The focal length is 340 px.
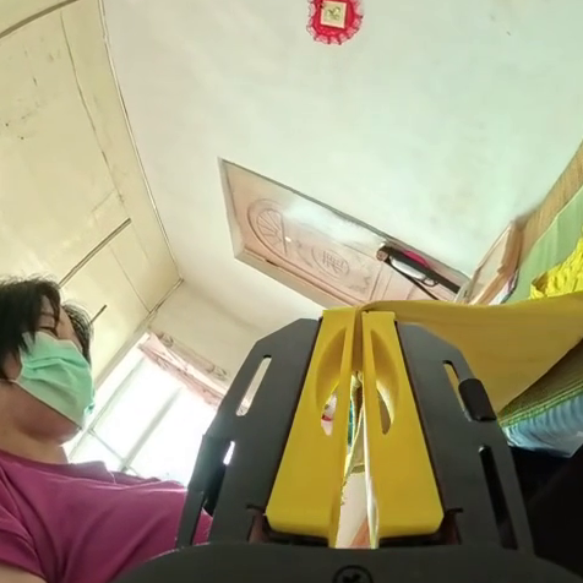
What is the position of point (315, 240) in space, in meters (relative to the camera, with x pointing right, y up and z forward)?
(0.148, 0.327, 2.182)

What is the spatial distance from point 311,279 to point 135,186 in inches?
66.59

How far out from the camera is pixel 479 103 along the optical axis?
1.00 metres

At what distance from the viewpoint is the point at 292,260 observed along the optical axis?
2.53m

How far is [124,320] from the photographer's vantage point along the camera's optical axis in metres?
3.39

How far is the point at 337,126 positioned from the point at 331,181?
1.058 feet

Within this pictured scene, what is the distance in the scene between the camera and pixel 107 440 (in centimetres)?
331.8

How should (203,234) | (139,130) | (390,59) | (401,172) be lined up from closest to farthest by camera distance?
(390,59) → (401,172) → (139,130) → (203,234)

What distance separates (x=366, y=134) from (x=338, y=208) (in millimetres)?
500

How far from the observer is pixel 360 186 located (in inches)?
63.90

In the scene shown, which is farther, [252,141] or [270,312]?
[270,312]

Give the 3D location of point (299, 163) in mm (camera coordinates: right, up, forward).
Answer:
(28, 670, 1745)

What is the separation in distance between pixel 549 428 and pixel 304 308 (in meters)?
2.40

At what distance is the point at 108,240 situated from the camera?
9.031 feet

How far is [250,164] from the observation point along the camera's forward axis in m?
1.97

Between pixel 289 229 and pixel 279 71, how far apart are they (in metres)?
1.05

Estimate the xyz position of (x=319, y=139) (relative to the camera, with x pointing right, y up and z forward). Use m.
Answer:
(0.114, 0.728, 1.556)

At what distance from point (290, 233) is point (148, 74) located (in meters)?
1.41

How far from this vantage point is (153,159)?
2533 millimetres

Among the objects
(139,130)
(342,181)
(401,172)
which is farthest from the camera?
(139,130)

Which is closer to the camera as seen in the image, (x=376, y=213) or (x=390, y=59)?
(x=390, y=59)

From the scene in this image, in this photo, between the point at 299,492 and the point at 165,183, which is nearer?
the point at 299,492

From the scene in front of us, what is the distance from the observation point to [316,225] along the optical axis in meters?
2.06
